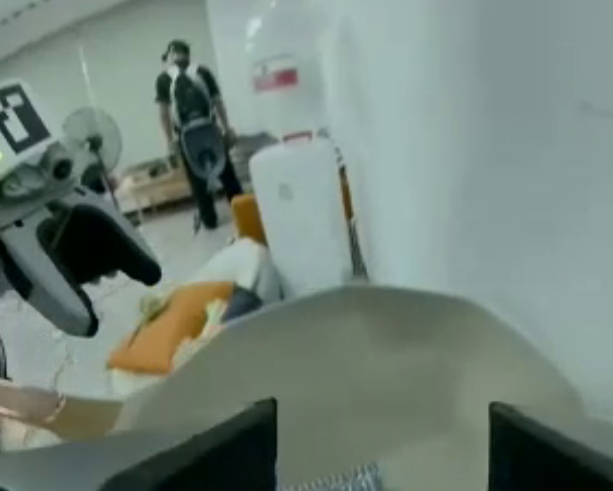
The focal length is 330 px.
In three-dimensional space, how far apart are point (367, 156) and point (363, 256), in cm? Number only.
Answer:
81.0
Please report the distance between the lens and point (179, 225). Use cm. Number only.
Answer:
342.3
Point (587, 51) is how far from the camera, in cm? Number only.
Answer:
14.6
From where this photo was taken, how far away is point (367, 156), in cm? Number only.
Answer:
104.2
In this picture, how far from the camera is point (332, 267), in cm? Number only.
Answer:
134.4
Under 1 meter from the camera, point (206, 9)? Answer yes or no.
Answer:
no
